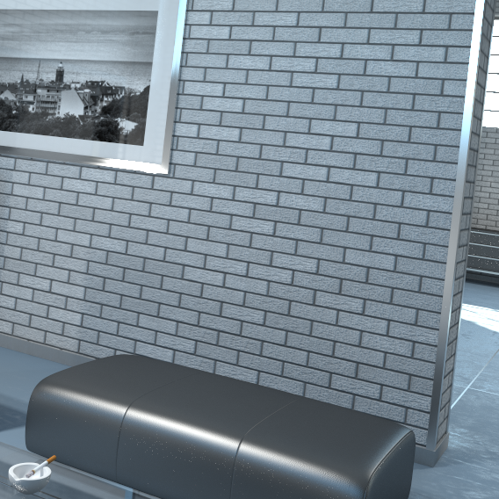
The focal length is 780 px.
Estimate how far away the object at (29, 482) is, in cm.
200.8
